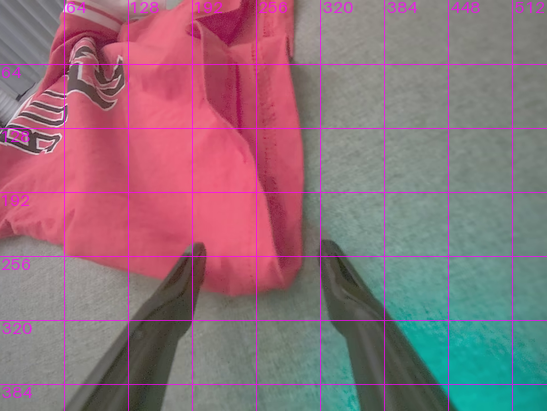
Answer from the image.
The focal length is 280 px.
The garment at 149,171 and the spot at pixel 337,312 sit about 116 mm from each other.
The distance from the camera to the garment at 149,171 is 144 mm.
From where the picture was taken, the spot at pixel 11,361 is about 131 mm away.
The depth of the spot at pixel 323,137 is 114 mm.
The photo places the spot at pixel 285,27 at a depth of 154 mm.
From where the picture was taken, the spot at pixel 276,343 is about 88 mm away.
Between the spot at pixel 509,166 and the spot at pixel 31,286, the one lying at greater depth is the spot at pixel 31,286.
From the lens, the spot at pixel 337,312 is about 78 mm away.
